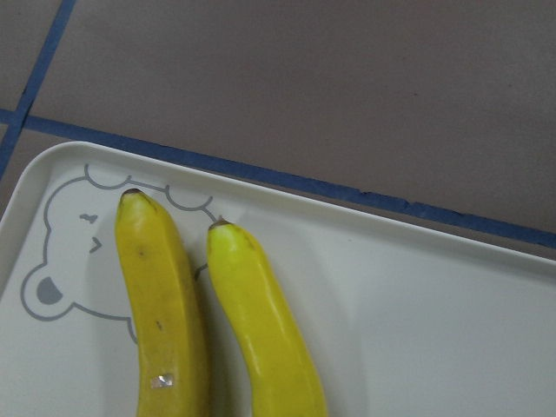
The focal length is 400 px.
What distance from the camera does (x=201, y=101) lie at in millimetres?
275

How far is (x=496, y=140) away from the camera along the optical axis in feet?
0.889

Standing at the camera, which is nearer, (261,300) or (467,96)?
(261,300)

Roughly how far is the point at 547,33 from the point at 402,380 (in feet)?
0.868

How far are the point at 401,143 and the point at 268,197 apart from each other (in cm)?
9.8

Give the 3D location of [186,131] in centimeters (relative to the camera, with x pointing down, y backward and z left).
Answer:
(-5.3, -27.0, 6.2)

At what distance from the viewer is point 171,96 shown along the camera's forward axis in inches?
10.86

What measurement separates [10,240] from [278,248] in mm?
163

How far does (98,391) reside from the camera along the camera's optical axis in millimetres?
230

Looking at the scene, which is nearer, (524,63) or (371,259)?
(371,259)

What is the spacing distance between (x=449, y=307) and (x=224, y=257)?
0.139 metres

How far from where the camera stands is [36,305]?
0.790 feet

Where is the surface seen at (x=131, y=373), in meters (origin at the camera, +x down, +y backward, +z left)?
(0.094, -0.233, 0.085)

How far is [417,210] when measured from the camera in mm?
259

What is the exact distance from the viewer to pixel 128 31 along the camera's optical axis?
0.943 ft

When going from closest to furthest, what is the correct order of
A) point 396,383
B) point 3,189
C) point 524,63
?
point 396,383 < point 3,189 < point 524,63

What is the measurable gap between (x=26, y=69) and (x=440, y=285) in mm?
311

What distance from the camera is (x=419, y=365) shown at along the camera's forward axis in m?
0.236

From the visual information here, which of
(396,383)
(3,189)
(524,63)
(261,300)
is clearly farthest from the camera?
(524,63)

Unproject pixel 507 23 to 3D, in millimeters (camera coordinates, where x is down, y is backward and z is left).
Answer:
(-137, -292, -167)

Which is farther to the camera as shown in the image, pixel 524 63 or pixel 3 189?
pixel 524 63

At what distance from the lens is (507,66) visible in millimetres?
284

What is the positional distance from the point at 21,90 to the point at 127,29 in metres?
0.084
